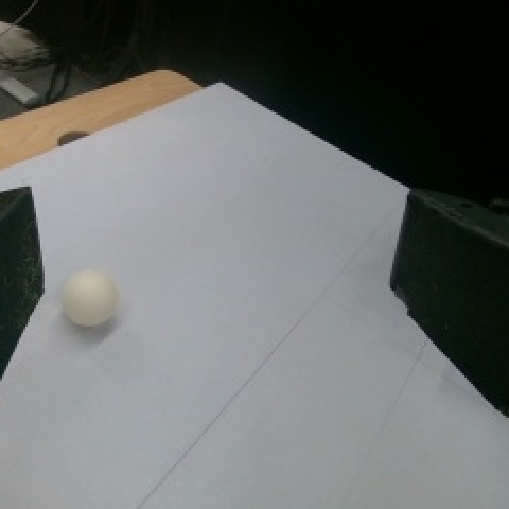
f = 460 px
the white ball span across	3.8 cm
